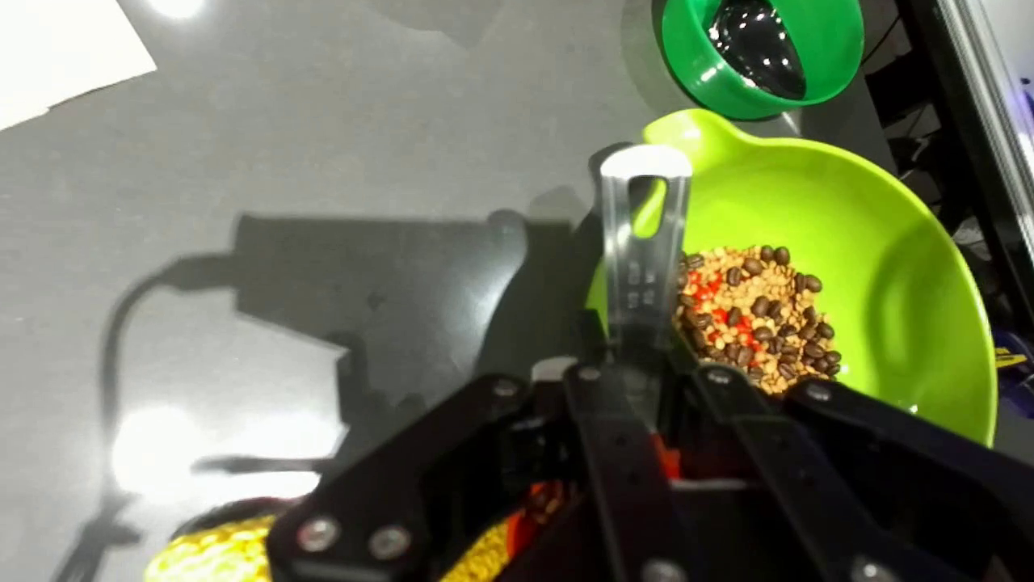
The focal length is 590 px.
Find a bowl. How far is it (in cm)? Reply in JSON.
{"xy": [788, 192], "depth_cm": 30.4}
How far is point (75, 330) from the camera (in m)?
0.247
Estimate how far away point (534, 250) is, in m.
0.313
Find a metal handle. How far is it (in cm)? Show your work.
Pixel: (640, 259)
Endpoints: (645, 144), (651, 346)
Apparent size = sqrt((651 - 645)^2 + (346 - 144)^2) = 202 px
Real size ≈ 4.9 cm
Distance = focal length * real size / apparent size = 590 * 4.9 / 202 = 14.3 cm
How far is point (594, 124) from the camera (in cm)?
33.8
